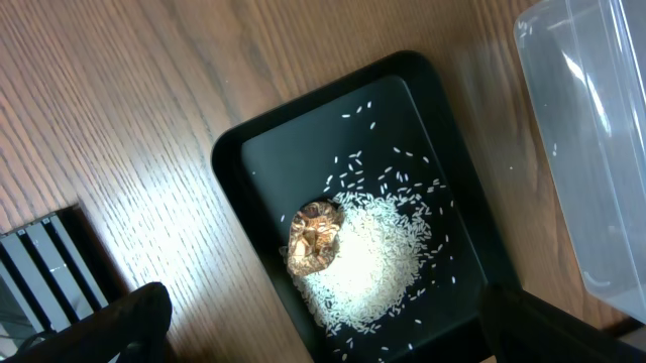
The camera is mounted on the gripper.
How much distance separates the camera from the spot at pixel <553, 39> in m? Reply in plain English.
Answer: By my estimate, the spot at pixel <553, 39> is 0.259 m from the camera.
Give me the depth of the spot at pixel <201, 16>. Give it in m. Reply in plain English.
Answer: The camera sees the spot at pixel <201, 16> at a depth of 0.268 m.
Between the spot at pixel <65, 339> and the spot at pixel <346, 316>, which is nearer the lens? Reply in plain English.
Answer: Between the spot at pixel <65, 339> and the spot at pixel <346, 316>, the nearer to the camera turns out to be the spot at pixel <65, 339>.
